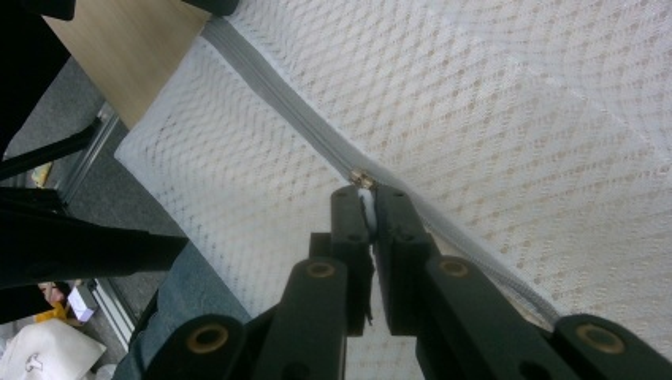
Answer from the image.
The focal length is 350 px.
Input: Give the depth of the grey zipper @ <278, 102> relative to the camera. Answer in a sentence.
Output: The distance from the camera to the grey zipper @ <278, 102> comes out to 0.169 metres.
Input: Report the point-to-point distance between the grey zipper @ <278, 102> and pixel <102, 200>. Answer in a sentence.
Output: The grey zipper @ <278, 102> and pixel <102, 200> sit about 1.182 metres from each other.
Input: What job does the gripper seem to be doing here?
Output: Pulling a zipper on a mesh bag
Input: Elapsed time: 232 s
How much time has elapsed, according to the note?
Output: 232 seconds
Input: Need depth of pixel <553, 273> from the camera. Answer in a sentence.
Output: The depth of pixel <553, 273> is 0.124 metres.
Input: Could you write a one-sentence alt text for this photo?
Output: A black gripper holds the zip pull of a white mesh bag lying on a wooden table.
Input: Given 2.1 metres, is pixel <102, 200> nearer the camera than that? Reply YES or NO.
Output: YES
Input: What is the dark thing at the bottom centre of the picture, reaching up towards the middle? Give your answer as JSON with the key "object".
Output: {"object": "robot gripper"}
